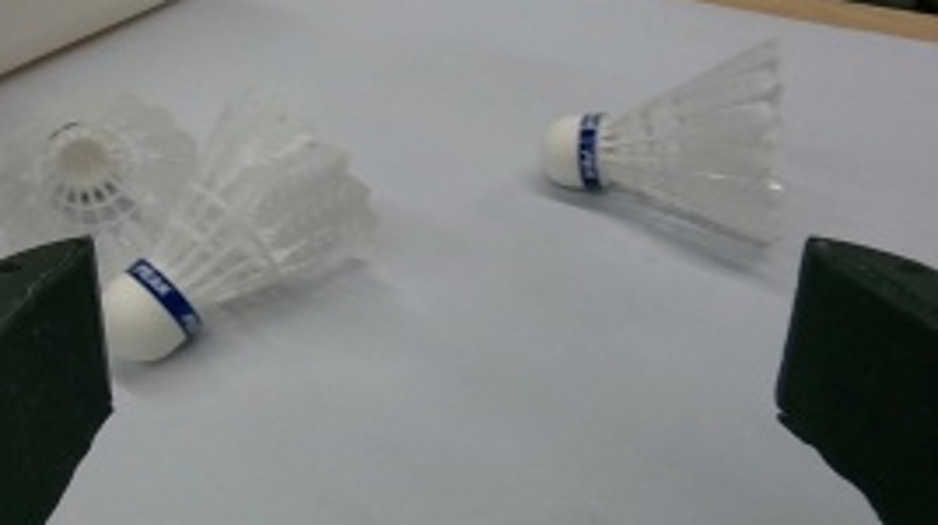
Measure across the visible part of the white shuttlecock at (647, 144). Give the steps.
True span ≈ 7.5 cm
Edge pixels: (543, 147), (774, 141)
Span in pixels = √((774 − 543)² + (147 − 141)²) = 231 px
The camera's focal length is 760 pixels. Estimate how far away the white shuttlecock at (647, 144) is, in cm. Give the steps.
Depth = focal length × true span / span in pixels = 760 × 7.5 / 231 = 24.7 cm
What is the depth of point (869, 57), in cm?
34.3
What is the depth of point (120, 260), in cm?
25.2
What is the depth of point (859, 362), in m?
0.08
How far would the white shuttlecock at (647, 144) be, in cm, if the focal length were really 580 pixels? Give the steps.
Depth = focal length × true span / span in pixels = 580 × 7.5 / 231 = 18.8 cm
